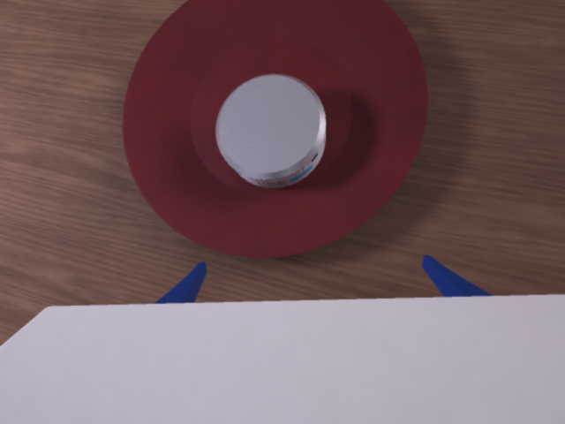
What is the up/down distance the TCP must travel in the tool frame to align with the can? I need it in m.

0.057 m up

How close are the fingertips to the plate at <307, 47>, distance-wise? I need it in m.

0.207 m

What's the planar correction from the current tool axis to the point at <397, 132>? I need it in m.

0.071 m right and 0.055 m up

From the wrist camera view, how far is the point at <303, 128> from the fingertips? I need it in m.

0.108 m

Tell me the distance from the viewpoint to the can. I need it in m.

0.212 m

Horizontal alignment with the can requires moving which way, left or right?

left

